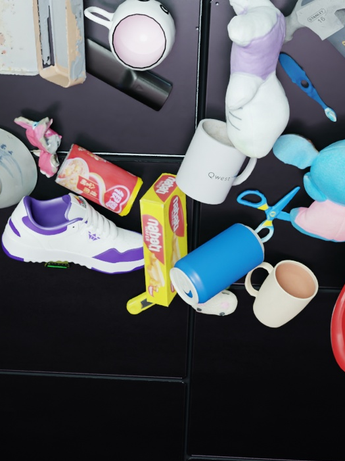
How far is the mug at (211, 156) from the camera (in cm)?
91.0
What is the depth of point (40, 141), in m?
0.898
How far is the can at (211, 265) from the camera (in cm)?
97.1
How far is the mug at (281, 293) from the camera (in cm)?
104.4
